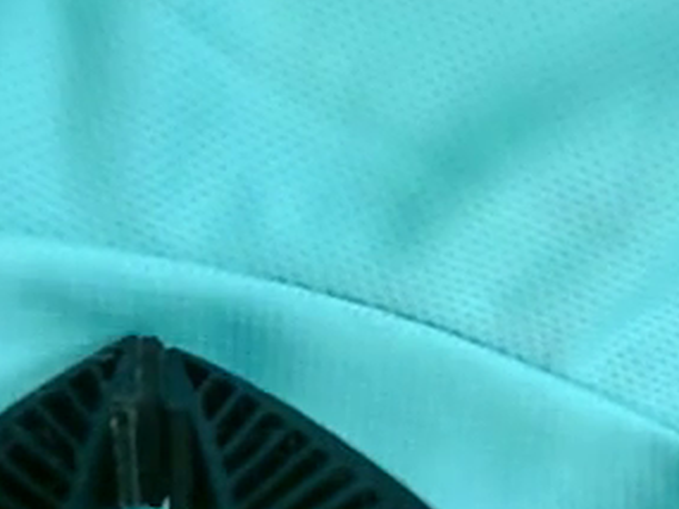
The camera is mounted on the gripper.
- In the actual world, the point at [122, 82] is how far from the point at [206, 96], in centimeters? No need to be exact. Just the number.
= 1
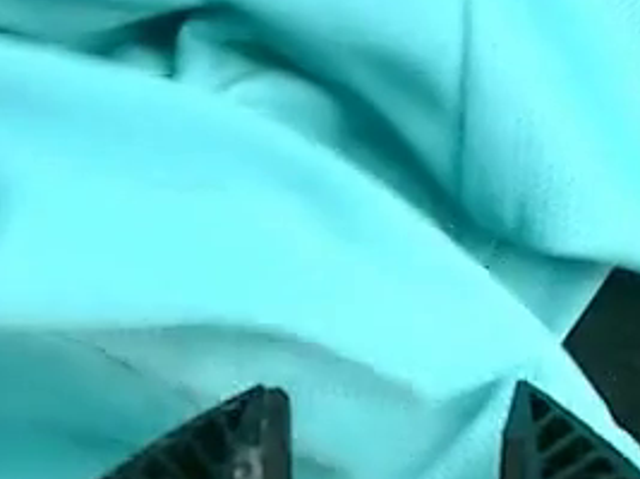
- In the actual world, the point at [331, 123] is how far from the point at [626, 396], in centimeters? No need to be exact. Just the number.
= 8
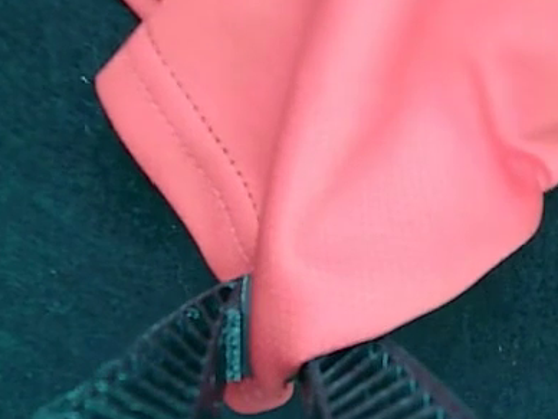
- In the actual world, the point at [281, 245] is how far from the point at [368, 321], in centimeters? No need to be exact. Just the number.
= 2
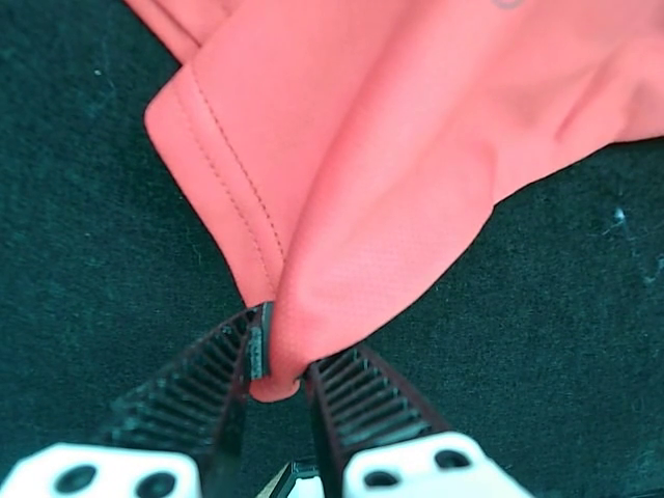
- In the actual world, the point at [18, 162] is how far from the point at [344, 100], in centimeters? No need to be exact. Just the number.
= 10
